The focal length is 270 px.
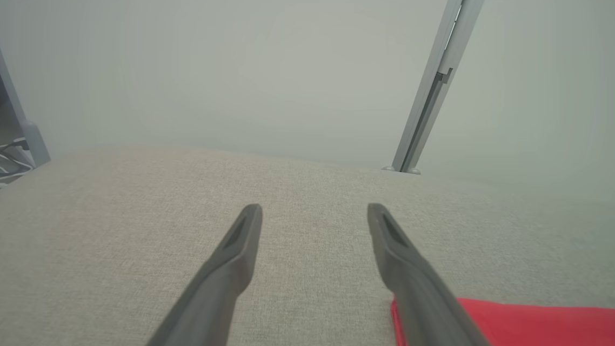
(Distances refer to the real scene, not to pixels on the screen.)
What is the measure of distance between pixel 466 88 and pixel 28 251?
77.1 cm

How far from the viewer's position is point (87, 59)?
59.8 cm

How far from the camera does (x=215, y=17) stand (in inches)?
21.94

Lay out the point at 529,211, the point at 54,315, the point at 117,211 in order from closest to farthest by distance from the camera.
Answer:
the point at 54,315
the point at 117,211
the point at 529,211

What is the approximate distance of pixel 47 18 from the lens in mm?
558

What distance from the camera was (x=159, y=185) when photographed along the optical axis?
301 millimetres

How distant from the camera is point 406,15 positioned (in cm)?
54.9

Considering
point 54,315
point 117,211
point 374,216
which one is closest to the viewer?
point 374,216

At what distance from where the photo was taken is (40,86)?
24.68 inches

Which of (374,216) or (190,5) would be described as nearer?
(374,216)

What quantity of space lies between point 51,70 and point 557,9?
1111mm

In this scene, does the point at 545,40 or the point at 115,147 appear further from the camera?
the point at 545,40

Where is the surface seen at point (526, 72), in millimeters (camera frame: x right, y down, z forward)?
(507, -235, 590)

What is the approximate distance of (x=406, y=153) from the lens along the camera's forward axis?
69.7cm

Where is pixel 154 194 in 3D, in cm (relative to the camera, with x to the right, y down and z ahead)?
(-16.2, 2.4, 28.5)

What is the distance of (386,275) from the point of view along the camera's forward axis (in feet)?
0.264

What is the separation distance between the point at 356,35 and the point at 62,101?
70.0cm

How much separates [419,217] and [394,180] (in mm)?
91

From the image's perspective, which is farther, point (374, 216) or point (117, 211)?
point (117, 211)

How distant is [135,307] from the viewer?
0.174 meters

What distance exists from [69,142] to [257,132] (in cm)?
49.2

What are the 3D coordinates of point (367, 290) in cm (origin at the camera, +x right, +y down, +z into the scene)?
(4.8, 9.3, 20.2)

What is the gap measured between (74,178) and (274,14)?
0.455m
